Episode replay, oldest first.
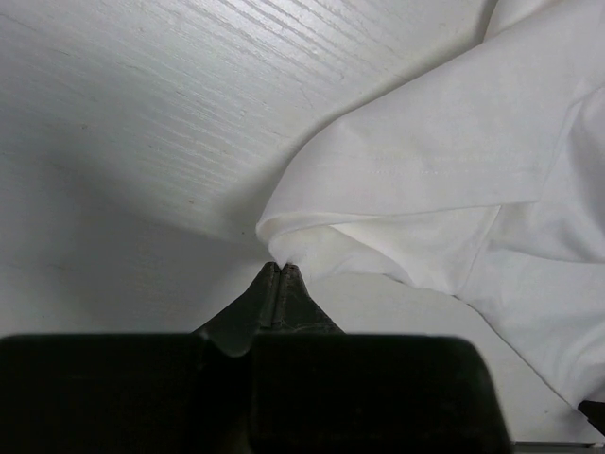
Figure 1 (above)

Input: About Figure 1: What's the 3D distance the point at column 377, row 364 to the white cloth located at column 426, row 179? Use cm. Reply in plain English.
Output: Measured point to point, the point at column 377, row 364 and the white cloth located at column 426, row 179 are 16 cm apart.
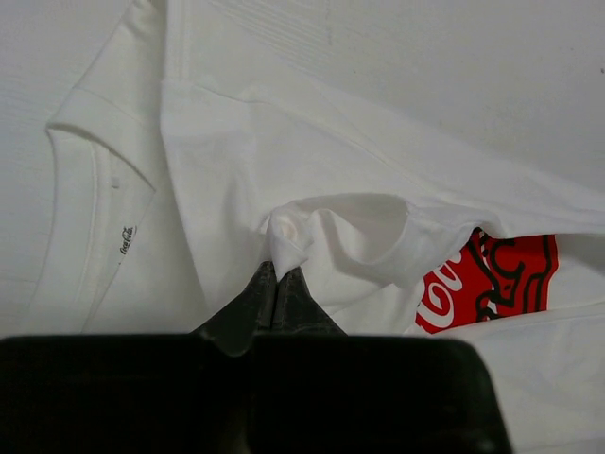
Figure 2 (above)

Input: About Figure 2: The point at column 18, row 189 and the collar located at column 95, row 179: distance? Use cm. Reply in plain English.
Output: As the crow flies, the point at column 18, row 189 to the collar located at column 95, row 179 is 4 cm.
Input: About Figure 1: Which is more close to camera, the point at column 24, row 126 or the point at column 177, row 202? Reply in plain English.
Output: Looking at the point at column 24, row 126 and the point at column 177, row 202, the camera sits closer to the point at column 24, row 126.
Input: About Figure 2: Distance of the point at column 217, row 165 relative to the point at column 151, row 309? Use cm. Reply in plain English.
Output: The direct distance between the point at column 151, row 309 and the point at column 217, row 165 works out to 10 cm.
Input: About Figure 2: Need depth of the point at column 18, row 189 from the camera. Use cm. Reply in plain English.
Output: The camera is separated from the point at column 18, row 189 by 20 cm.
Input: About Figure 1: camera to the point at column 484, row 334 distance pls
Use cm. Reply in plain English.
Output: The distance between the camera and the point at column 484, row 334 comes out to 27 cm.
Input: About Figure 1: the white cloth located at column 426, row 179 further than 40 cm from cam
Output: No.
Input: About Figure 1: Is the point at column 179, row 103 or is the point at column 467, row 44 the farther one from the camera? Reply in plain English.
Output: As for the point at column 179, row 103 and the point at column 467, row 44, the farther away is the point at column 467, row 44.
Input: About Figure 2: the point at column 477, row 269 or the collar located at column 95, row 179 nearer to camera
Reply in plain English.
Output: Between the point at column 477, row 269 and the collar located at column 95, row 179, the one more in the foreground is the collar located at column 95, row 179.
